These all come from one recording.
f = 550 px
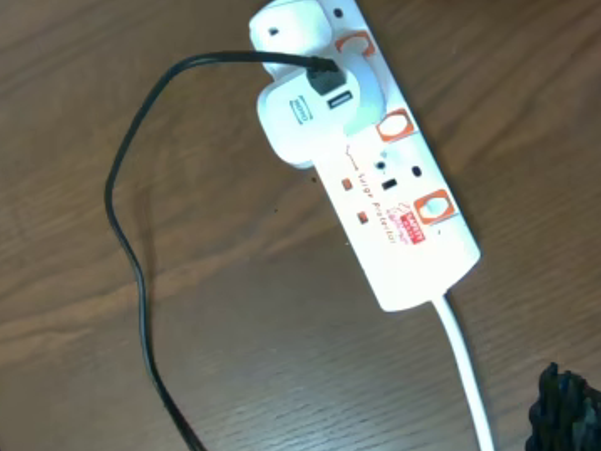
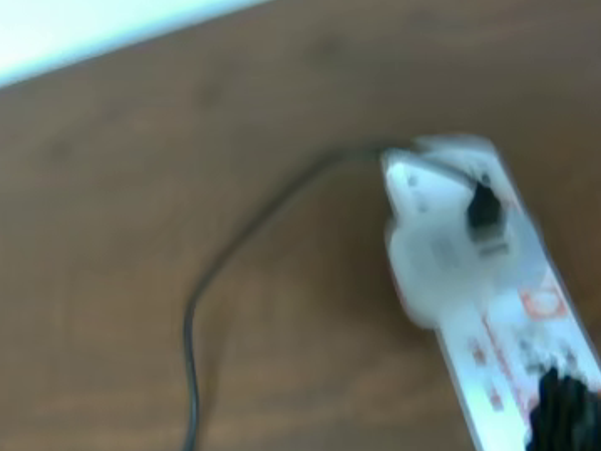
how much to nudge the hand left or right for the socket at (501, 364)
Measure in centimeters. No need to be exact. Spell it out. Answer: Right: twelve centimetres
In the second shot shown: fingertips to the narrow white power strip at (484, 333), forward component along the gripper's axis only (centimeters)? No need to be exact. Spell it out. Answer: Sixteen centimetres
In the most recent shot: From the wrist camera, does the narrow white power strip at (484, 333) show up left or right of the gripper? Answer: Right
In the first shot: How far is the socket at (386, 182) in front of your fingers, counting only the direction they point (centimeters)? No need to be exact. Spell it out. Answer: Twenty-four centimetres
